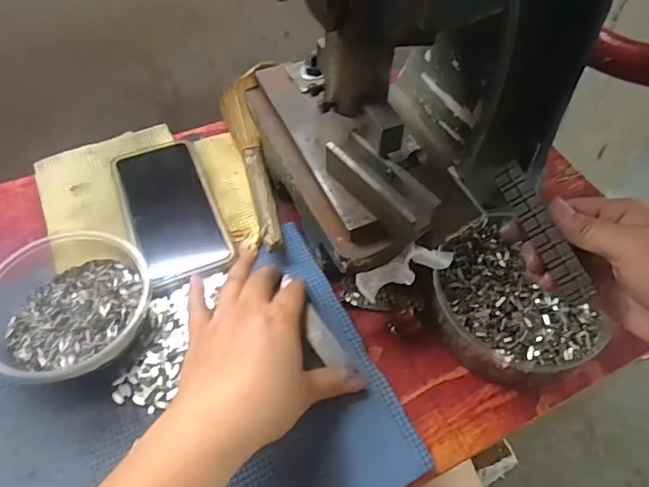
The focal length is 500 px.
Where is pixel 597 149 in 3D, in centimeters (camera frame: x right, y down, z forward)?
(46.2, -15.9, 82.1)

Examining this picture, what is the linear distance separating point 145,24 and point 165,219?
29.5cm

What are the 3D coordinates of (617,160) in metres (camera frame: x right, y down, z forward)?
(0.514, -0.146, 0.848)

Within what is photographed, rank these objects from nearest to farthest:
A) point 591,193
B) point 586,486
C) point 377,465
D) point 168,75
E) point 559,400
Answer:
1. point 377,465
2. point 559,400
3. point 591,193
4. point 168,75
5. point 586,486

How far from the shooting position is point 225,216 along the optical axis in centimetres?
45.8

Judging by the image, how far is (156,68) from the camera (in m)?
0.637

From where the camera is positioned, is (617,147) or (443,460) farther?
(617,147)

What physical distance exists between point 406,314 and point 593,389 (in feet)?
3.240

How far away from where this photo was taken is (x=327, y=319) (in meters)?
0.397

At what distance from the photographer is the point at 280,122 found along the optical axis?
0.425 meters

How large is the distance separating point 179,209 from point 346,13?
247 millimetres

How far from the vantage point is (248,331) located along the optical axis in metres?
0.310

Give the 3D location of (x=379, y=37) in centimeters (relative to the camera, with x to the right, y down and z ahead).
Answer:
(3.3, -12.2, 29.2)

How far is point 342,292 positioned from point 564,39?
0.258 metres

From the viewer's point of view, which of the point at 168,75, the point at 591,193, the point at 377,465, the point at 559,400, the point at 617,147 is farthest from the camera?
the point at 617,147

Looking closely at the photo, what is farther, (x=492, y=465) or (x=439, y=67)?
(x=492, y=465)

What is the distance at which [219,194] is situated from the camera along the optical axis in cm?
47.8

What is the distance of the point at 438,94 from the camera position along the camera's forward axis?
415mm

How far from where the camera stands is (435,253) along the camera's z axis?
1.241 ft

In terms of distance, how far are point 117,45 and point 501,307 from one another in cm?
53.6

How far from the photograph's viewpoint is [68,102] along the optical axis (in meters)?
0.635

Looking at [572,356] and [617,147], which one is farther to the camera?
[617,147]

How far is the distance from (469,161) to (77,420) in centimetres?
35.2
